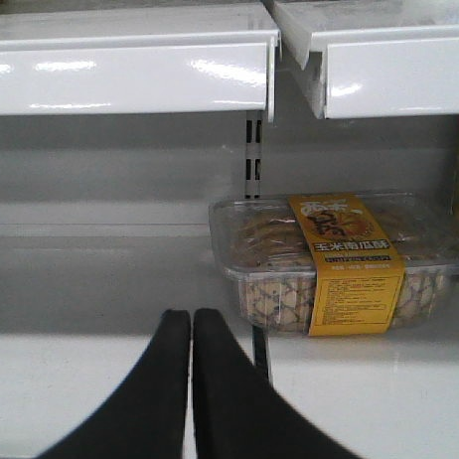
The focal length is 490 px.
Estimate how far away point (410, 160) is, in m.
0.571
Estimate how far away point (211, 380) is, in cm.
8.5
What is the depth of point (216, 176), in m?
0.609
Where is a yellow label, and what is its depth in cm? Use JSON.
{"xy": [360, 263], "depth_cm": 40.5}
